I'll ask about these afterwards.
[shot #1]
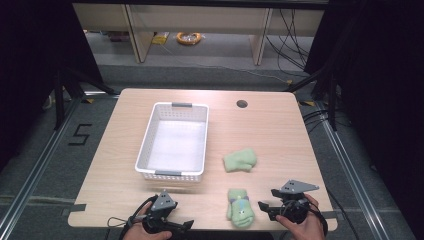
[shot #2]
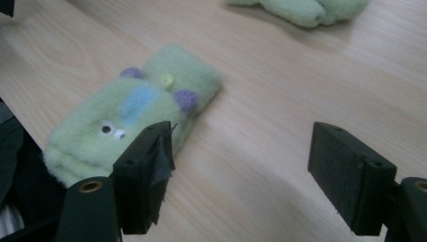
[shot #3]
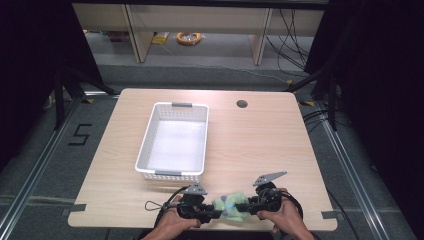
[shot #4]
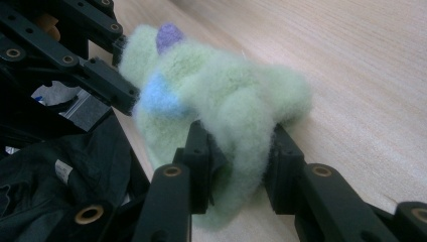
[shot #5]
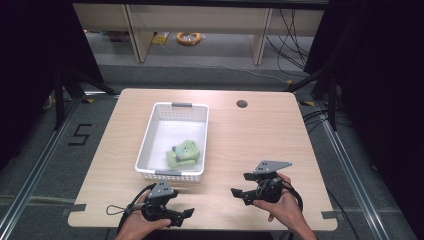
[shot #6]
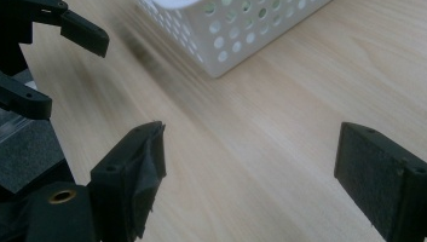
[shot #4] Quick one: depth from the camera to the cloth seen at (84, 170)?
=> That's 295 mm.
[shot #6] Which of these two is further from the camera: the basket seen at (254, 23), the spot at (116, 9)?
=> The spot at (116, 9) is more distant.
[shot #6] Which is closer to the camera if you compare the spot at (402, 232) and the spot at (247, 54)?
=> It looks like the spot at (402, 232) is nearer.
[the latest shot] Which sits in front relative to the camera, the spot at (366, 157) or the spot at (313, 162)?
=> Looks like the spot at (366, 157).
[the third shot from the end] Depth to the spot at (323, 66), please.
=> About 127 mm.
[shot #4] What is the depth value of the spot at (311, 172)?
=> Approximately 66 mm.
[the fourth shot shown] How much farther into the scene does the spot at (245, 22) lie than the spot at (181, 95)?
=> Just about 72 mm.
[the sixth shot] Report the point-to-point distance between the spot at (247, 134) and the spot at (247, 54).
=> Around 79 mm, point to point.
